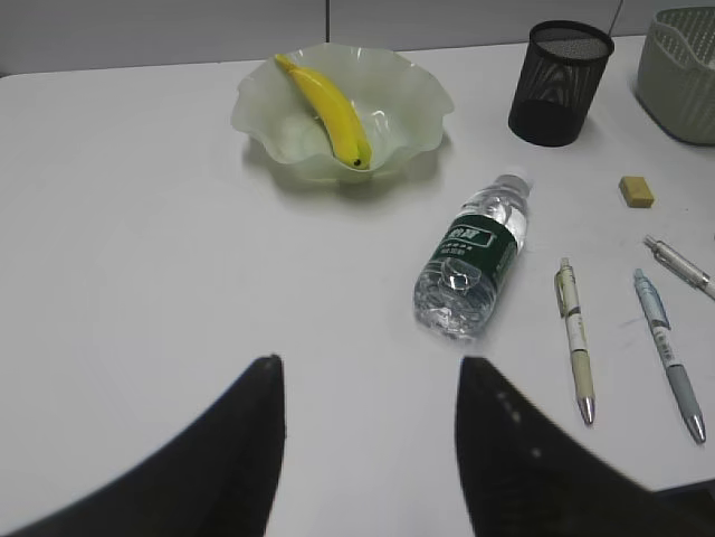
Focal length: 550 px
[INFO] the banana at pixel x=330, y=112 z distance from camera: 54.3 cm
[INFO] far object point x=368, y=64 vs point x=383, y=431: point x=368, y=64
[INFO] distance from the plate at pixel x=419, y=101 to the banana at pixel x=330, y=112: 9.8 cm
